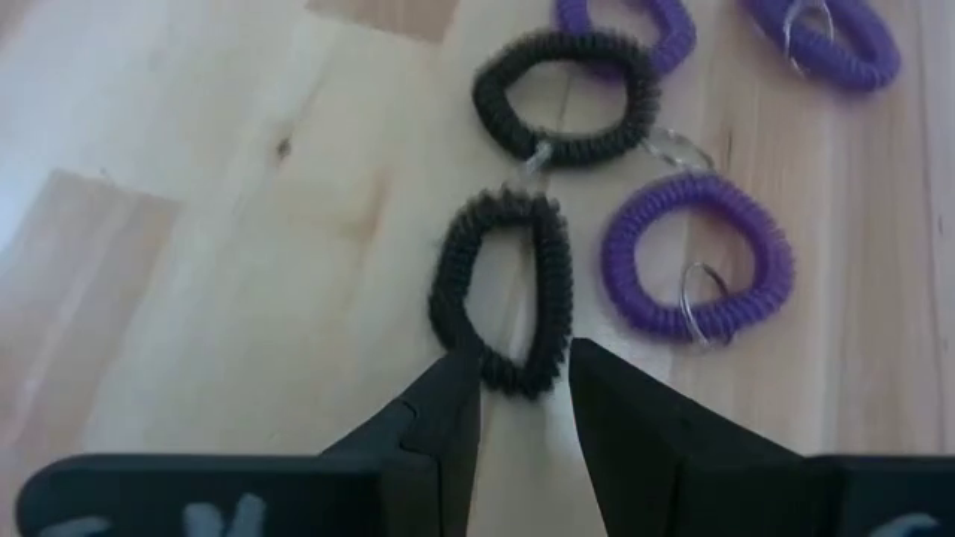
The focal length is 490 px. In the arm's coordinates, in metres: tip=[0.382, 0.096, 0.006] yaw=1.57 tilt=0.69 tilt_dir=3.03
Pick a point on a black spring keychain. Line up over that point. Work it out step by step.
Black spring keychain: pixel (502, 288)
Spot straight below the gripper: (514, 363)
Offset right in the picture ≈ -0.002 m
Offset up in the picture ≈ 0.021 m
Picture right, in the arm's axes = (cos(yaw), sin(yaw)) = (cos(1.57), sin(1.57)) = (0.001, 1.000)
Picture up, in the arm's axes = (-sin(yaw), cos(yaw)) = (-1.000, 0.001)
Move = offset right * picture right + offset up * picture up = -0.002 * (0.001, 1.000) + 0.021 * (-1.000, 0.001) = (-0.021, -0.002) m
Goal = tip + move = (0.382, 0.096) + (-0.021, -0.002) = (0.361, 0.094) m
Distance to move = sqrt((-0.021)^2 + (-0.002)^2) = 0.021 m
Lined up before moving (within 0.02 m)? 0.021 >= 0.02, so no
